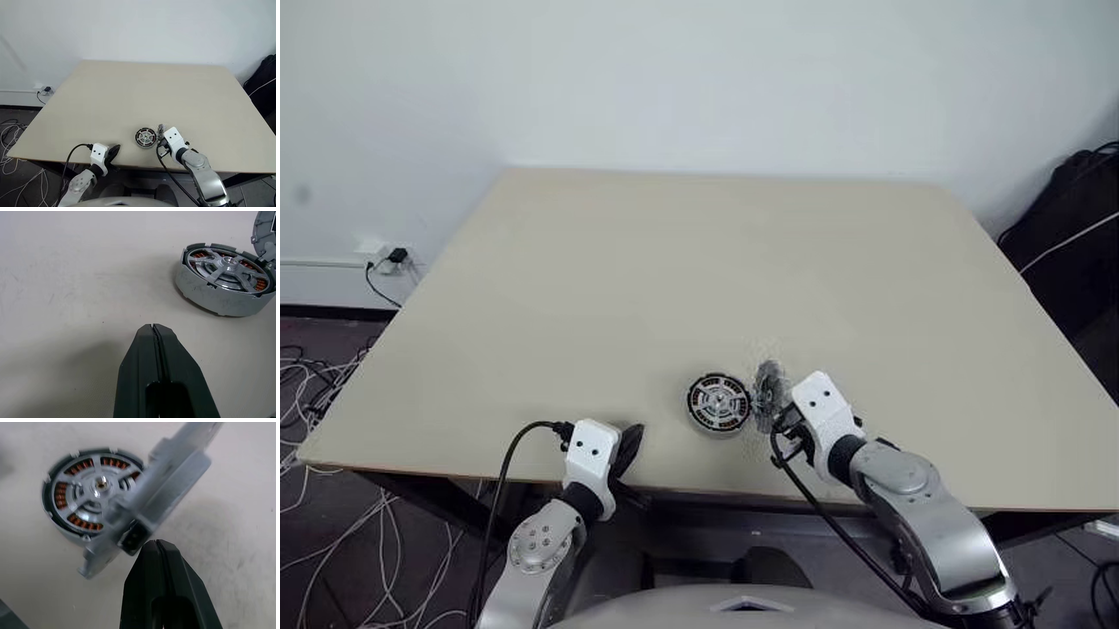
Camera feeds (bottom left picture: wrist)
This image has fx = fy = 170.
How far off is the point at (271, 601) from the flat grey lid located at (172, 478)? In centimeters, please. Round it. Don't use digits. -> thirteen centimetres
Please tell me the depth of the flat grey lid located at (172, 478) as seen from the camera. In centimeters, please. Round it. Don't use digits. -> eight centimetres
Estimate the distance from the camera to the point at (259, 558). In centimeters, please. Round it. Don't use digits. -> fifteen centimetres
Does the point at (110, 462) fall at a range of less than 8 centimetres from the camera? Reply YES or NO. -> NO
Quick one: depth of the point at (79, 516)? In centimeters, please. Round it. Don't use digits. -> fourteen centimetres
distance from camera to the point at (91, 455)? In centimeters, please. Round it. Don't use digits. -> sixteen centimetres
